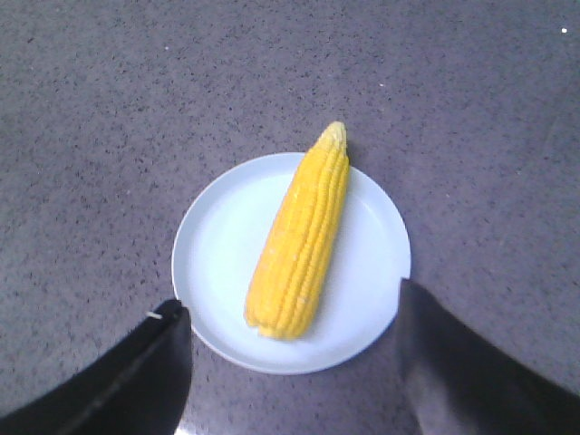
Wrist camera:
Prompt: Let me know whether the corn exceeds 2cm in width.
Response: Yes

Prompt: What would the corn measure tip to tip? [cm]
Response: 17.6cm

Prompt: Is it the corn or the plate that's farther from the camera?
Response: The plate

